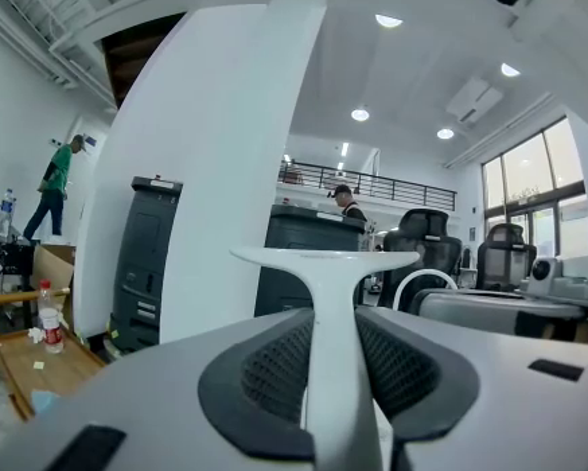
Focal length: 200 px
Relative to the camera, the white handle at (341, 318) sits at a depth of 0.1 metres.
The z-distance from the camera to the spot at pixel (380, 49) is 3.2 metres.
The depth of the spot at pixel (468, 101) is 3.4 metres.
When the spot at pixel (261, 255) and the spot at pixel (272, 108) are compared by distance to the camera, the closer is the spot at pixel (261, 255).
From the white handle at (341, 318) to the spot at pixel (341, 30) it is 5.5 metres.
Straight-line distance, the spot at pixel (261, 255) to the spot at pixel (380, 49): 5.6 metres.
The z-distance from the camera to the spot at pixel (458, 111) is 3.8 metres.
